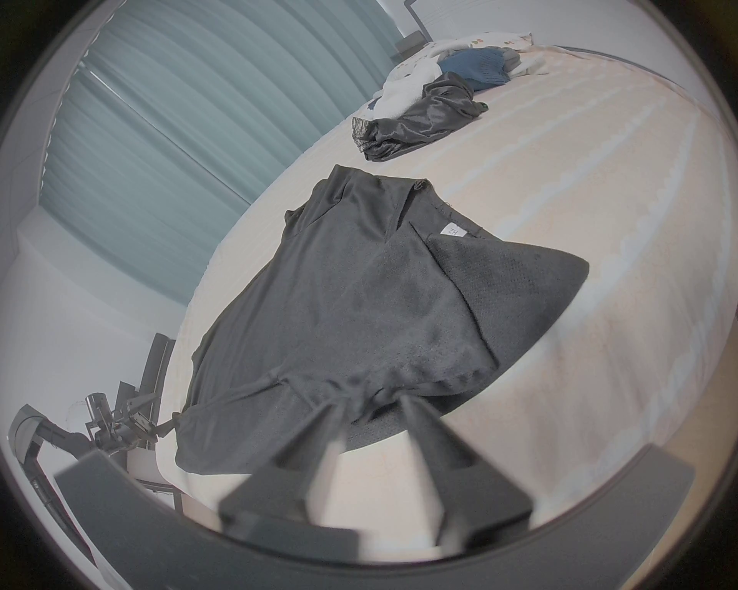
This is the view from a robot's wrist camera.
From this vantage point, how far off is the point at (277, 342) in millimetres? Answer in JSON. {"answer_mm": 214}
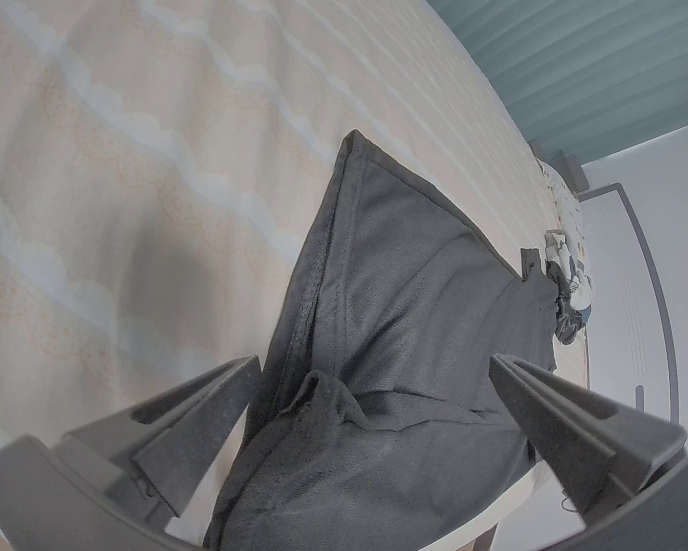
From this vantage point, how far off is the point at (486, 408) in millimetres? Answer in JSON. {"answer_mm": 216}
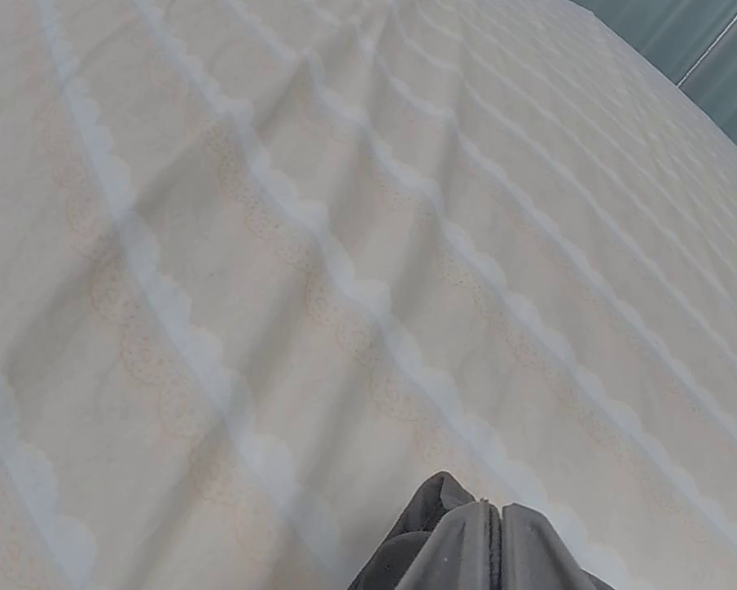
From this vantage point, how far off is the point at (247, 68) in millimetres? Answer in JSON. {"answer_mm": 280}
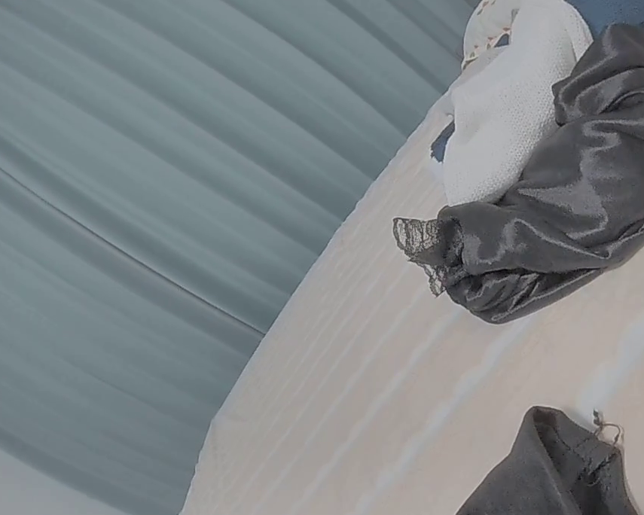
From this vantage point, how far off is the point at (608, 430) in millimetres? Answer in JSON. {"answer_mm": 112}
